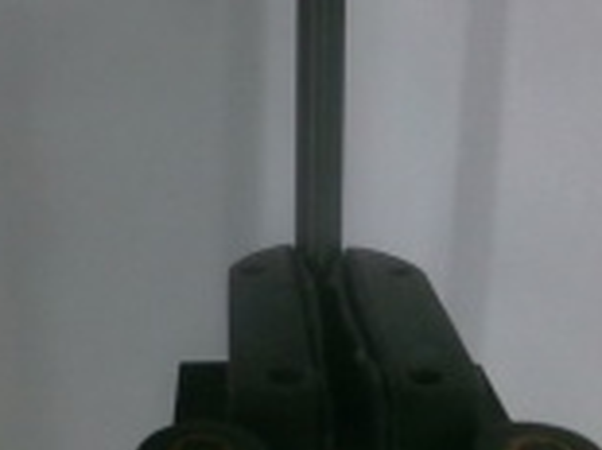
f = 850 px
Q: Distance of the spot at pixel (x=137, y=180) from the lens (centimeters)?
A: Roughly 14.8 centimeters.
Q: What depth does the camera see the spot at pixel (x=510, y=17) at (centimeters)?
A: Roughly 15.0 centimeters.
Q: What's the distance to the spot at pixel (x=584, y=36) from the camera position (centimeters)?
A: Roughly 15.0 centimeters.
Q: Is the spot at pixel (x=29, y=215) or the spot at pixel (x=456, y=354) the nearer one?
A: The spot at pixel (x=456, y=354).
Q: From this vantage point, how far off is the spot at pixel (x=25, y=129) (centimeters)?
A: Roughly 14.9 centimeters.
